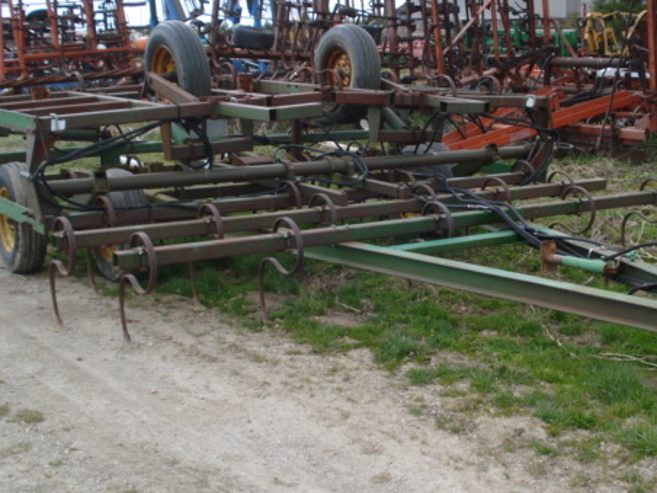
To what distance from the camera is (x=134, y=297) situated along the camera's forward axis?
22.9 feet

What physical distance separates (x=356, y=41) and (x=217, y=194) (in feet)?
5.80

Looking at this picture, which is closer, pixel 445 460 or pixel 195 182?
pixel 445 460

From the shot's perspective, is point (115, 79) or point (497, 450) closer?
point (497, 450)

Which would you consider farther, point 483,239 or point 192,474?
point 483,239

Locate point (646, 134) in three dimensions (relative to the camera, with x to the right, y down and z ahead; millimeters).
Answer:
(3976, -1403, 11643)

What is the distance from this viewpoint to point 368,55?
790cm

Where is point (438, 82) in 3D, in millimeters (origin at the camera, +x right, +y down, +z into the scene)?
(1387, -2076, 11899)

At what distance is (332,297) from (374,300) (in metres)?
0.32

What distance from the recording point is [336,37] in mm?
8231

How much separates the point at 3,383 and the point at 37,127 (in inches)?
75.6

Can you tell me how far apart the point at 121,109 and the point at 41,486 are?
330 centimetres

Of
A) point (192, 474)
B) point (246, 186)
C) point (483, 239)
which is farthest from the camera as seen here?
point (246, 186)

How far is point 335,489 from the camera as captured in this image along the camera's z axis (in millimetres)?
3886

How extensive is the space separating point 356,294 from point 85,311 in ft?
6.23

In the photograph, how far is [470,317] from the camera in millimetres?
5970

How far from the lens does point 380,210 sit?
6509mm

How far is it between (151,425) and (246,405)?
1.58 ft

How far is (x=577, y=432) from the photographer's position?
4262 mm

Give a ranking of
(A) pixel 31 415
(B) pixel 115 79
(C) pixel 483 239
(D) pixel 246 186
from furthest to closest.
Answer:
(B) pixel 115 79 > (D) pixel 246 186 > (C) pixel 483 239 > (A) pixel 31 415

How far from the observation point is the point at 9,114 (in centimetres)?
694

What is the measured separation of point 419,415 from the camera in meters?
4.58

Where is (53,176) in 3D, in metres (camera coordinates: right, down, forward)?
(-2.06, -0.52, 7.21)
